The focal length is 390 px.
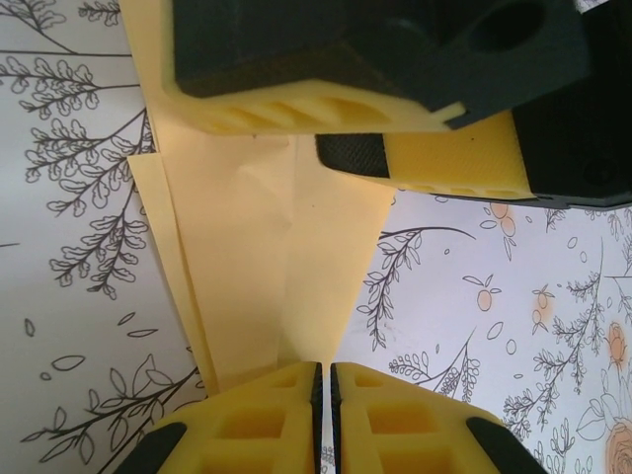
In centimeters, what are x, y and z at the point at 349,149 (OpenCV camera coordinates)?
(0.9, -2.6, 11.4)

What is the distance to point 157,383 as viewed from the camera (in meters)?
0.082

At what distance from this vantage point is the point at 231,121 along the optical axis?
0.240 ft

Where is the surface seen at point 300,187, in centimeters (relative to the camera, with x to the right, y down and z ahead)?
(-0.5, -1.4, 11.0)

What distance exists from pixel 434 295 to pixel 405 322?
0.054 ft

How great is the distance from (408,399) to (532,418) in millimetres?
110

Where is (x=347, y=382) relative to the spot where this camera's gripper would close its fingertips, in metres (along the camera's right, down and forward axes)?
(0.004, -0.005, -0.017)

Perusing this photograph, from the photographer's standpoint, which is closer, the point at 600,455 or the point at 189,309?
the point at 189,309

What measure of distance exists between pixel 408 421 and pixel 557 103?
0.075 meters

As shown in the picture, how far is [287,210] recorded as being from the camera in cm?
10.6

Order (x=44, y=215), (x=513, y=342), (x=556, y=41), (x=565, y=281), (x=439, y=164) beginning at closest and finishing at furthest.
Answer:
(x=556, y=41) → (x=44, y=215) → (x=439, y=164) → (x=513, y=342) → (x=565, y=281)

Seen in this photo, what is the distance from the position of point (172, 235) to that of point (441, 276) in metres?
0.091

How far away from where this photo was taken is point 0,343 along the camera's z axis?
0.230 feet

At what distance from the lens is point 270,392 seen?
7.4 cm

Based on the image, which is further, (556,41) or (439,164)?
(439,164)

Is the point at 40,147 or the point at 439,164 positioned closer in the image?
the point at 40,147

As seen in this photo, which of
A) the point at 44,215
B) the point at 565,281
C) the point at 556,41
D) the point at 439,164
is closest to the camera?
the point at 556,41

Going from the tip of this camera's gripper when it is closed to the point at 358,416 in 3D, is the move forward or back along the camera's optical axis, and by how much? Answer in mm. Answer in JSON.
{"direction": "back", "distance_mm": 29}

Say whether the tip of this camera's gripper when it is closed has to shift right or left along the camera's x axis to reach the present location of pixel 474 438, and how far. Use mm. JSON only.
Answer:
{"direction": "right", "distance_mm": 22}

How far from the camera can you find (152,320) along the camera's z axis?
0.084 m

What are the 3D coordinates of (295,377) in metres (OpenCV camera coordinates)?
(-0.005, 0.029, 0.081)

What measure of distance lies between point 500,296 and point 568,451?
0.237ft

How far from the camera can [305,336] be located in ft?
0.338

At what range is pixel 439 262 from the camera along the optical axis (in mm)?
135

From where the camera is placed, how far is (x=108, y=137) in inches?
3.38

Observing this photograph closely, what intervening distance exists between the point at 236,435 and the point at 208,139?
68mm

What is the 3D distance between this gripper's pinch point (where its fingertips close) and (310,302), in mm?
21
